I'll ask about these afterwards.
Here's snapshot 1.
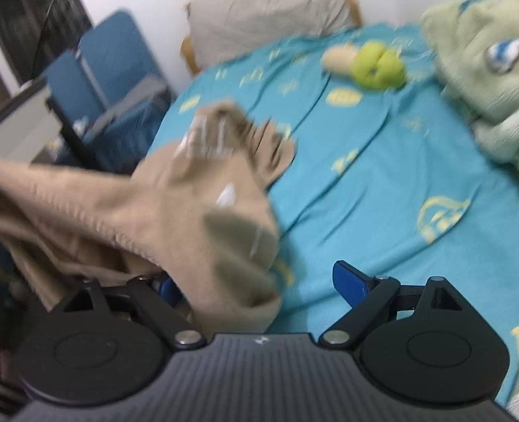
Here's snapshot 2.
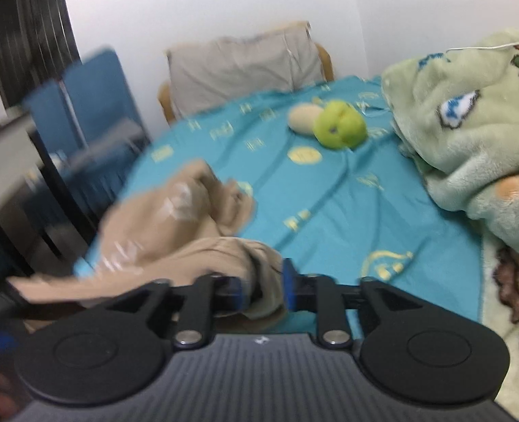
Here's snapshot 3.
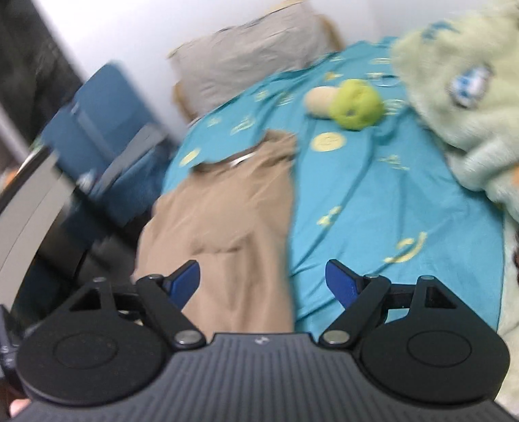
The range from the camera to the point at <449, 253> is 24 cm.
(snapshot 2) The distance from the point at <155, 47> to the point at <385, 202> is 126 cm.
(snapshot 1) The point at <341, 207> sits 26 cm from the camera.
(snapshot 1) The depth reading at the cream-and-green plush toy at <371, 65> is 39 cm.
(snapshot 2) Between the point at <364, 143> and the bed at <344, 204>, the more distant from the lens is the point at <364, 143>.
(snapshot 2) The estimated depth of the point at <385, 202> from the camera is 36 cm.
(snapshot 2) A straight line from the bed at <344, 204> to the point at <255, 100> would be 68 cm long.
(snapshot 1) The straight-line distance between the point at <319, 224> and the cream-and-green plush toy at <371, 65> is 35 cm.
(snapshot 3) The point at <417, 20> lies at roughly 63 cm from the camera.
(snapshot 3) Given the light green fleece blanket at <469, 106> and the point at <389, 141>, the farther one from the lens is the point at <389, 141>.
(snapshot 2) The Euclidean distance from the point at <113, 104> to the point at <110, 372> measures 144 cm.
